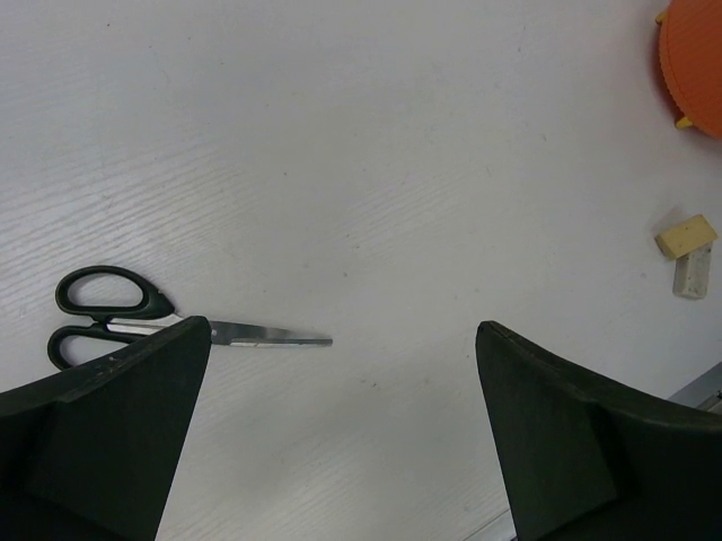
1. how wide the beige eraser at pixel (693, 233) is, in inches? Answer in a sentence.
To fit around the beige eraser at pixel (693, 233), the fingers should spread 0.9 inches.
2. depth of the scissors at pixel (116, 324)
Measure in inches. Answer in a sentence.
The estimated depth of the scissors at pixel (116, 324) from the camera is 9.7 inches.
3. What's the depth to the beige eraser at pixel (693, 233), in inches? Answer in a sentence.
The depth of the beige eraser at pixel (693, 233) is 12.7 inches.
4. Please give distance of the scissors at pixel (116, 324) from the beige eraser at pixel (693, 233). Measure in inches. Answer in a sentence.
The 3D distance between the scissors at pixel (116, 324) and the beige eraser at pixel (693, 233) comes to 15.7 inches.
